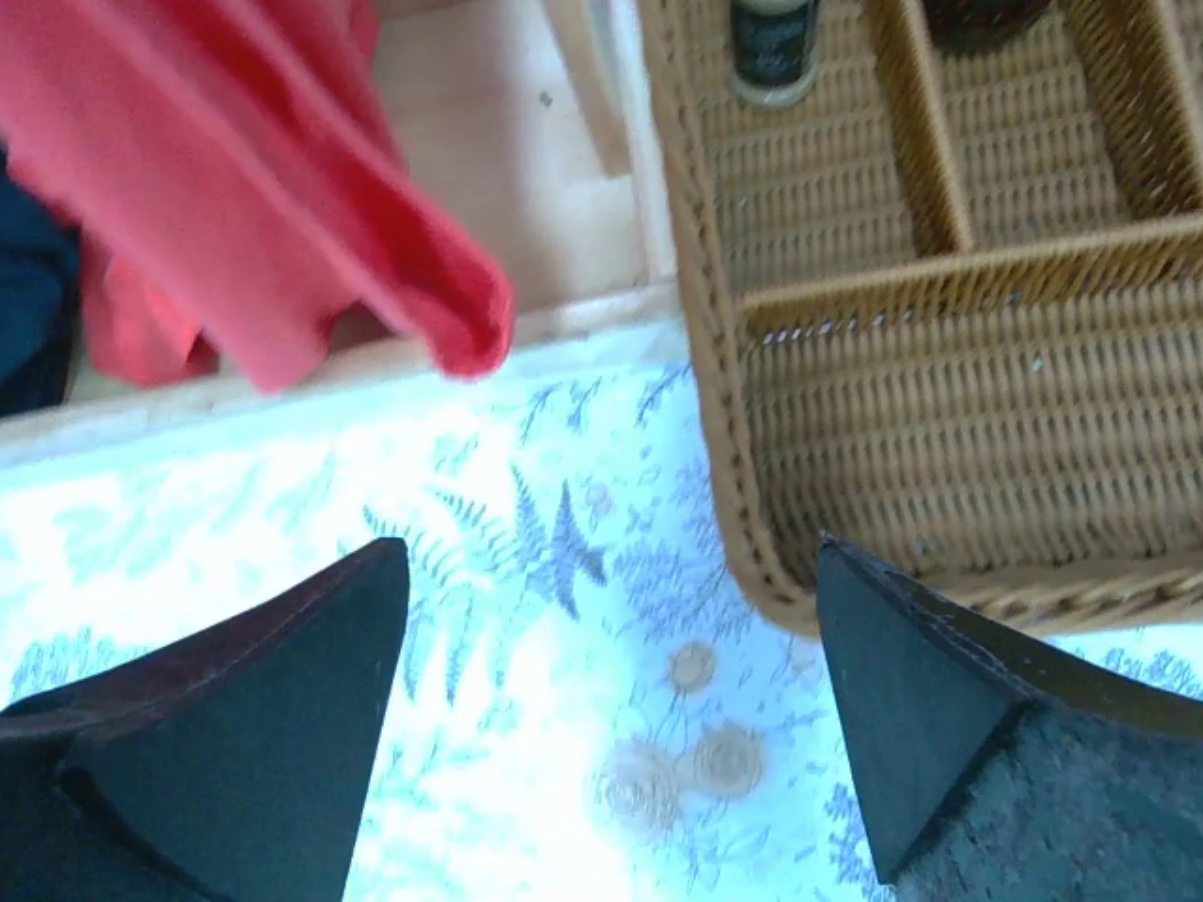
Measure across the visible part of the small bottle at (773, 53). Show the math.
Real span ≈ 3.5 cm
Edge pixels: (734, 53), (816, 53)
Span in pixels = 816 - 734 = 82 px
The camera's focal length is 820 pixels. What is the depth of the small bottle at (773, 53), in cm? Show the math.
Distance from the camera = focal length * real span / span in pixels = 820 * 3.5 / 82 = 35.0 cm
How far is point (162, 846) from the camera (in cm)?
6.9
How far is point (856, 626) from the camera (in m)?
0.12
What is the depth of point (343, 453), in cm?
38.4
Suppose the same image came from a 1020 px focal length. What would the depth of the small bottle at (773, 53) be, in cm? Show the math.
Distance from the camera = focal length * real span / span in pixels = 1020 * 3.5 / 82 = 43.5 cm
